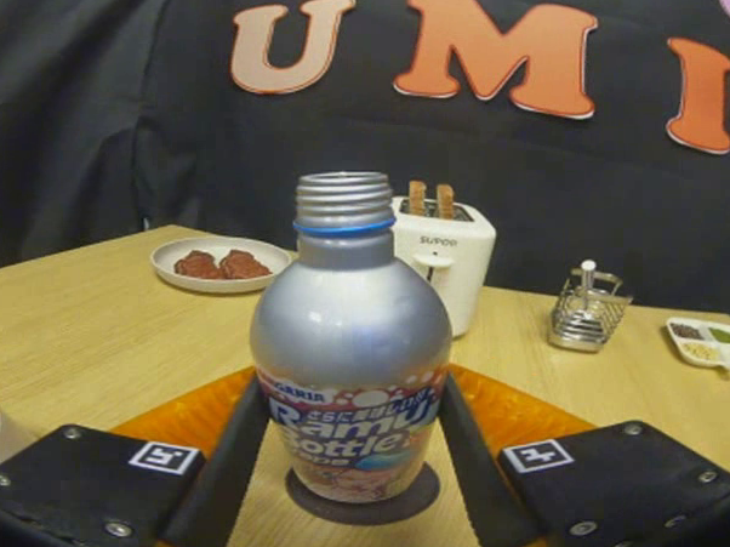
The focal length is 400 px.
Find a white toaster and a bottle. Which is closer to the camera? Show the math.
White toaster: at (443, 244), depth ≈ 38.5 cm
Bottle: at (351, 325), depth ≈ 10.4 cm
Depths: 10.4 < 38.5
Closer to the camera: bottle
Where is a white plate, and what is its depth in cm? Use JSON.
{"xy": [269, 256], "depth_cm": 63.0}
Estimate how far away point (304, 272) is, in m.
0.115
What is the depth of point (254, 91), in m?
0.769
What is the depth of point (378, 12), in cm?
63.6
